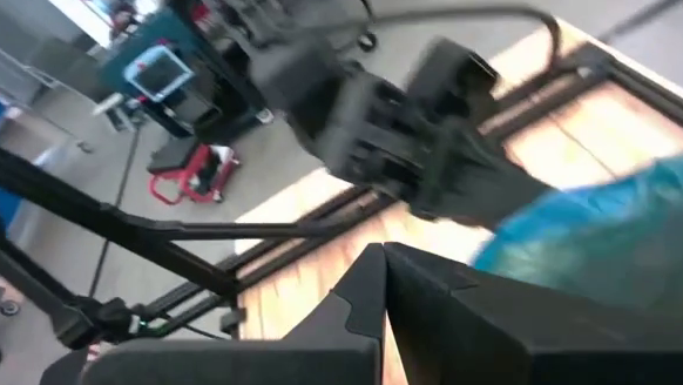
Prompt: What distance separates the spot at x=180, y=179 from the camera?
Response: About 86.3 in.

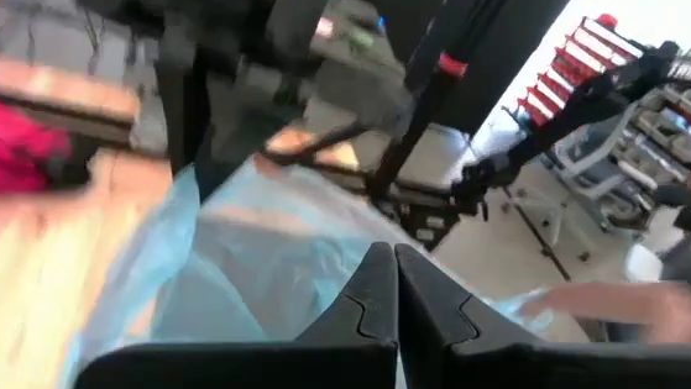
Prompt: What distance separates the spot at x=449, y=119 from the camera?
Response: About 126.7 in.

